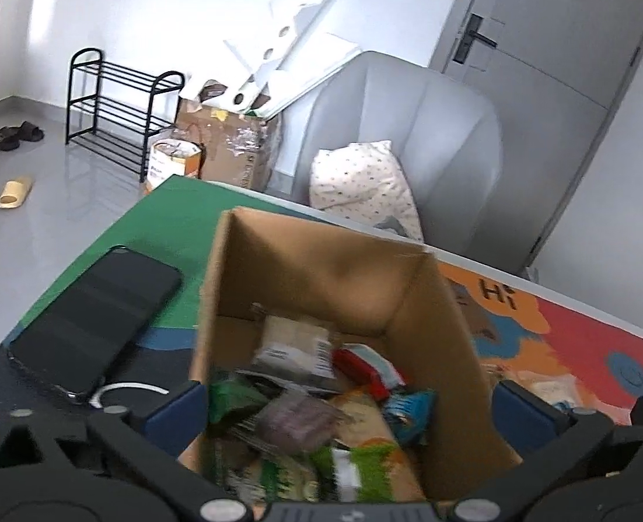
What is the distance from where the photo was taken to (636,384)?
433 mm

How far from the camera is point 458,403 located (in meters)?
0.246

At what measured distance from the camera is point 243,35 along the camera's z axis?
1734 millimetres

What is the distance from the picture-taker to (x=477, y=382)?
233 mm

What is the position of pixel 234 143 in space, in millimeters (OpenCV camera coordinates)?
(-356, -477, 1697)

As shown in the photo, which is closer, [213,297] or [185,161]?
[213,297]

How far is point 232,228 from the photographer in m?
0.294

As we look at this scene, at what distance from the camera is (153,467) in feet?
0.229

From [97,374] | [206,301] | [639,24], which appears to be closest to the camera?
[206,301]

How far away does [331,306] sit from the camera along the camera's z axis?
1.122 ft

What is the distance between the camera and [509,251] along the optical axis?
2045 millimetres

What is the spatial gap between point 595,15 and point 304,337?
1.960 m

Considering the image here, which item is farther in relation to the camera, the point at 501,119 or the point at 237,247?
the point at 501,119

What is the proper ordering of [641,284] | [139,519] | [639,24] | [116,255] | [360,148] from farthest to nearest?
[639,24] > [641,284] > [360,148] > [116,255] > [139,519]

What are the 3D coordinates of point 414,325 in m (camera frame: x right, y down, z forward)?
(0.070, 0.048, 0.320)

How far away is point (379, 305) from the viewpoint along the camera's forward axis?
0.345 m

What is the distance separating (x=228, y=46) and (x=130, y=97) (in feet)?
2.474

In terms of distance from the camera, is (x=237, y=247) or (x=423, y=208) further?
(x=423, y=208)

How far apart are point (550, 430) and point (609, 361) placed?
482 mm

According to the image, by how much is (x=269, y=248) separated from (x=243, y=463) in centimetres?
14.9

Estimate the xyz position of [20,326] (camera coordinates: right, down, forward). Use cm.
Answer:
(-23.1, 4.7, 27.1)

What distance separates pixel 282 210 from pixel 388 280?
22.1 cm

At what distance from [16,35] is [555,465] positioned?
2.894 meters
